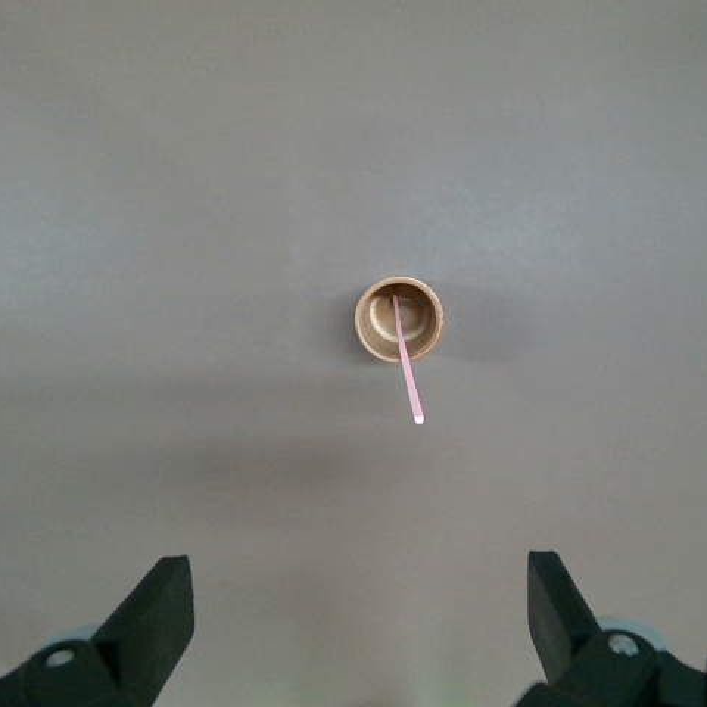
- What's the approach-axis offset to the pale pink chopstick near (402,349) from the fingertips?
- 399 millimeters
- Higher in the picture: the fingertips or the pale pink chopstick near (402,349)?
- the pale pink chopstick near (402,349)
